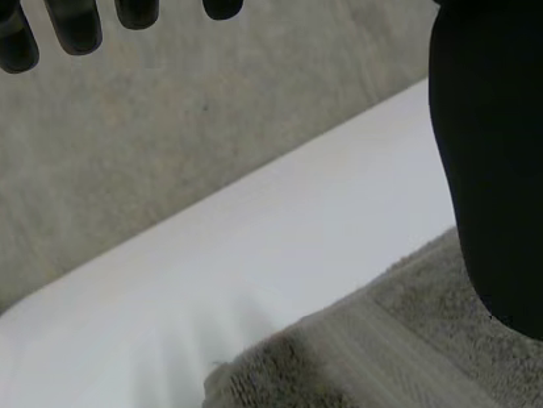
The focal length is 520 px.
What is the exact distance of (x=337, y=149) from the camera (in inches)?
23.92

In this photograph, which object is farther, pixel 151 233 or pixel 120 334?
pixel 151 233

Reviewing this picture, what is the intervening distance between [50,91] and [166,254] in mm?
235

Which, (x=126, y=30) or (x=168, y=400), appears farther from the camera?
(x=126, y=30)

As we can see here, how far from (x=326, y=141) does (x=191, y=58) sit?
0.193 m

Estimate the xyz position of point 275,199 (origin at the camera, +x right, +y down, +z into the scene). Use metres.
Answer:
(0.003, -0.005, 0.555)

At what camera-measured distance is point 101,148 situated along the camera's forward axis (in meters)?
0.610

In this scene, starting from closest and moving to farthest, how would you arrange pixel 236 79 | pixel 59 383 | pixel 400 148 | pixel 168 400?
1. pixel 168 400
2. pixel 59 383
3. pixel 400 148
4. pixel 236 79

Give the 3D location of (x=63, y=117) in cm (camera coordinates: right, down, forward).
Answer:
(-24.3, -10.1, 59.1)

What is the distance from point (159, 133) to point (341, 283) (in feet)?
1.142

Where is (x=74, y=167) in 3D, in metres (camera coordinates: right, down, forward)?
(-0.237, -0.043, 0.607)

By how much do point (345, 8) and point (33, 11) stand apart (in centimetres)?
36.9

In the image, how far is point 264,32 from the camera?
24.96 inches

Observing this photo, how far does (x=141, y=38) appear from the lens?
0.595 m

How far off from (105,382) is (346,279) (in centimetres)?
19.4

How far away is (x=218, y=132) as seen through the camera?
646 mm

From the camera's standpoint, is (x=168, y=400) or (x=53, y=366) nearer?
(x=168, y=400)

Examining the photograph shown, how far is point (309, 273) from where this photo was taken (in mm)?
397

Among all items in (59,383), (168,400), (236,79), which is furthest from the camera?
(236,79)

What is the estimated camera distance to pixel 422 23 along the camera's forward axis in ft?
2.259

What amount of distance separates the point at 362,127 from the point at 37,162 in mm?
390

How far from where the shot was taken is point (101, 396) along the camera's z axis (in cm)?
36.1

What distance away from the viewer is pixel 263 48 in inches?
25.12
